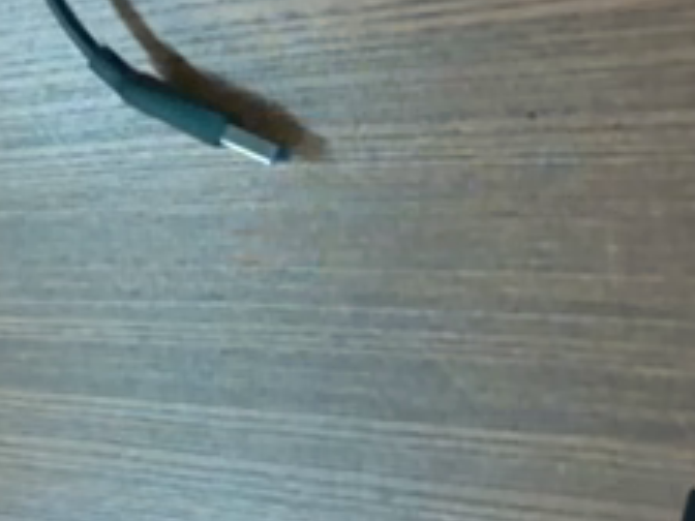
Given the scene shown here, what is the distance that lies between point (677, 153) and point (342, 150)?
0.217ft

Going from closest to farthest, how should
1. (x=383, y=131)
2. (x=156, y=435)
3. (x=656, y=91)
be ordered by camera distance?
(x=656, y=91) < (x=383, y=131) < (x=156, y=435)

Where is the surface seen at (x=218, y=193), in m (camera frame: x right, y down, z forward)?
(-0.030, -0.015, 0.230)

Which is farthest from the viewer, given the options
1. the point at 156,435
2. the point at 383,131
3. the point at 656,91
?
the point at 156,435

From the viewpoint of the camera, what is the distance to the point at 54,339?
257 mm

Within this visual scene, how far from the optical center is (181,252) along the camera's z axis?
237mm

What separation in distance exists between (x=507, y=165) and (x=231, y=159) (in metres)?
0.062

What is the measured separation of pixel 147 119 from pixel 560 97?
0.095 m

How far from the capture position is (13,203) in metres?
0.254

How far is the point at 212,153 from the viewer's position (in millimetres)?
229

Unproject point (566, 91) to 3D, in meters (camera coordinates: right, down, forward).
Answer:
(0.041, -0.033, 0.198)

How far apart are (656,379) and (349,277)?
64 mm

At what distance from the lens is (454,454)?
221 millimetres

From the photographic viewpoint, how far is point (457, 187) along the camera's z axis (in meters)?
0.209

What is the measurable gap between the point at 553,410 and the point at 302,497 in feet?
0.205

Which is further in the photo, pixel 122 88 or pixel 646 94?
pixel 122 88

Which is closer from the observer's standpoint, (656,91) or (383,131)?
(656,91)

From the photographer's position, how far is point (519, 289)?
20.9 centimetres

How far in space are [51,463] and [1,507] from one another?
24 millimetres

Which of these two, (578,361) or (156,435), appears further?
(156,435)

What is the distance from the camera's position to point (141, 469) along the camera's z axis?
0.253m

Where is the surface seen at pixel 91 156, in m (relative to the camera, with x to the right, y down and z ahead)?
(-0.063, -0.026, 0.242)

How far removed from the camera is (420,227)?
0.214 meters
